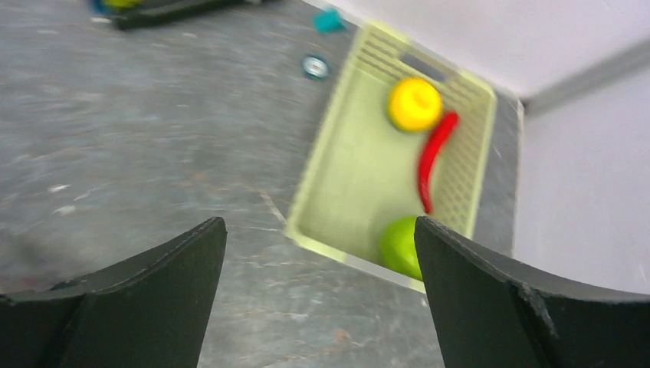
1. Say which is more distant from the camera: the red chili at pixel [433, 157] or the green fruit at pixel [400, 247]. Use a full sentence.
In terms of distance to the camera, between the red chili at pixel [433, 157] and the green fruit at pixel [400, 247] the larger belongs to the red chili.
2. Given the yellow fruit at pixel [415, 105] and pixel [235, 252], return the one farther from the camera. Use a full sentence.
Comparing the yellow fruit at pixel [415, 105] with pixel [235, 252], the object at greater depth is the yellow fruit at pixel [415, 105].
3. In terms of distance to the camera, which is greater: pixel [325, 250] or the pale green basket at pixel [360, 176]? Use a full sentence.
Ranking pixel [325, 250] and the pale green basket at pixel [360, 176] by depth, the farther comes out as the pale green basket at pixel [360, 176].
4. Depth reading at pixel [116, 53]? Tell me briefly.
Pixel [116, 53] lies at roughly 38.5 cm from the camera.
5. What is the Euclidean distance between the yellow fruit at pixel [415, 105] and the green fruit at pixel [400, 247]? Use a full sentence.
As the crow flies, the yellow fruit at pixel [415, 105] to the green fruit at pixel [400, 247] is 19.1 cm.
